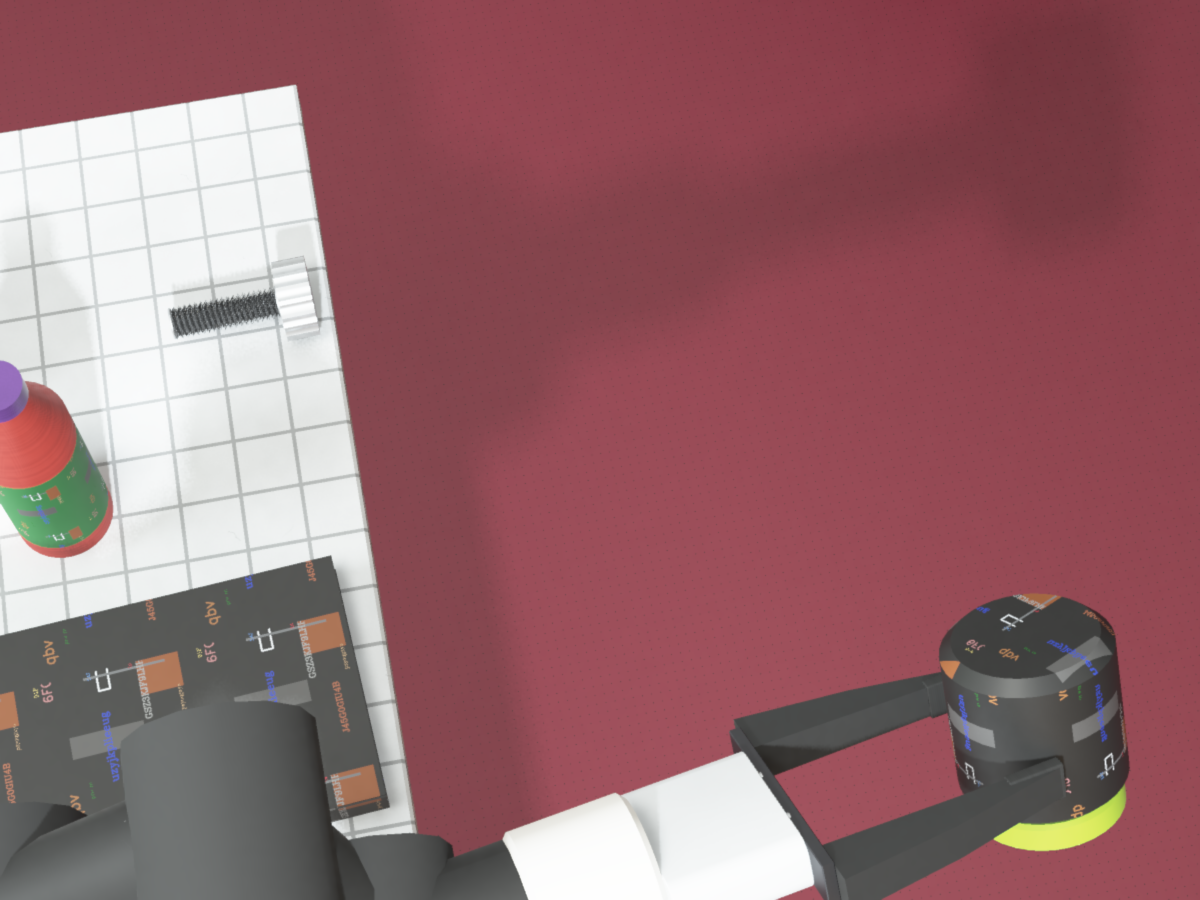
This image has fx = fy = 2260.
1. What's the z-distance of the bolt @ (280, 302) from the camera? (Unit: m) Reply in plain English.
Measured from the camera, the bolt @ (280, 302) is 1.32 m away.
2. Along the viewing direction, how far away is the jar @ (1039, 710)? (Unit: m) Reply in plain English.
In this image, the depth of the jar @ (1039, 710) is roughly 0.99 m.
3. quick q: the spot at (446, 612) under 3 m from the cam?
yes
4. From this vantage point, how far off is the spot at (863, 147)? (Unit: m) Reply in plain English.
The depth of the spot at (863, 147) is 2.29 m.
